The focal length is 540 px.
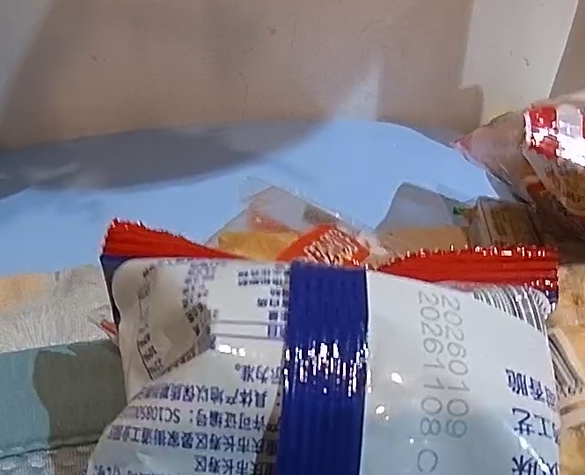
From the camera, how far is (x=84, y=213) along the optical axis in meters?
0.22

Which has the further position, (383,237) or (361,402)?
(383,237)

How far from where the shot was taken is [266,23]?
0.914 feet

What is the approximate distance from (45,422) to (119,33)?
21.5 centimetres

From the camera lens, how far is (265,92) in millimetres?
302

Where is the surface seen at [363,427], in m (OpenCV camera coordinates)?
(0.009, 0.022, 0.061)

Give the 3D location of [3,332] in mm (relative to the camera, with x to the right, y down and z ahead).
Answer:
(-91, 25, 153)

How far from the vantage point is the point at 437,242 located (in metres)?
0.21

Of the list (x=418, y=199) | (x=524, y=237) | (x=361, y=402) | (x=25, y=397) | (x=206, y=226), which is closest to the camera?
(x=361, y=402)

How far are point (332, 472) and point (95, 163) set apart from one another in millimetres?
239

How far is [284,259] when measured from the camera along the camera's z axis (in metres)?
0.14

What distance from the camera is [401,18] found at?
0.945 feet

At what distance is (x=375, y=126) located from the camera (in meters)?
0.31

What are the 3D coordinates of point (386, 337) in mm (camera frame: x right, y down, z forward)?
(12, 12, 68)

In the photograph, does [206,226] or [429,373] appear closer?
[429,373]

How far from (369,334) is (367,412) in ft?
0.04

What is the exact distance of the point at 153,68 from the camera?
0.28 metres

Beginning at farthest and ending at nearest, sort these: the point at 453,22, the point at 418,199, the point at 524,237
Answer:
the point at 453,22, the point at 418,199, the point at 524,237

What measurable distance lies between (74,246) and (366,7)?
19.8 centimetres

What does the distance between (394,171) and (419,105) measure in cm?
7.7

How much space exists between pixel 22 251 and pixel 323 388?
0.18 m

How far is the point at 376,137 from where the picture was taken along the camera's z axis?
0.992 ft

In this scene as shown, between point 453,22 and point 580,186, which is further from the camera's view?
point 453,22
